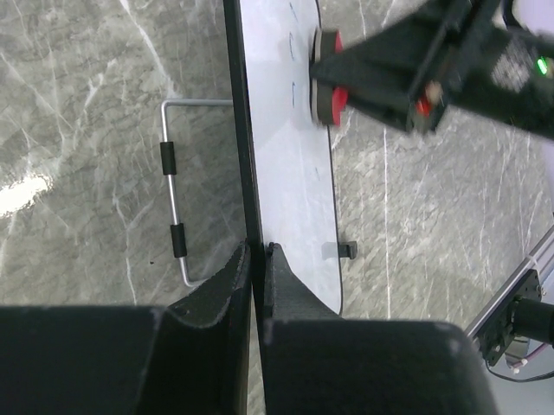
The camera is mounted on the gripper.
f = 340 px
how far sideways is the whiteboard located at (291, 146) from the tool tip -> Right 1.4 cm
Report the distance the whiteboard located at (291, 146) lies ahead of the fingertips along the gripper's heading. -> Approx. 7.3 cm
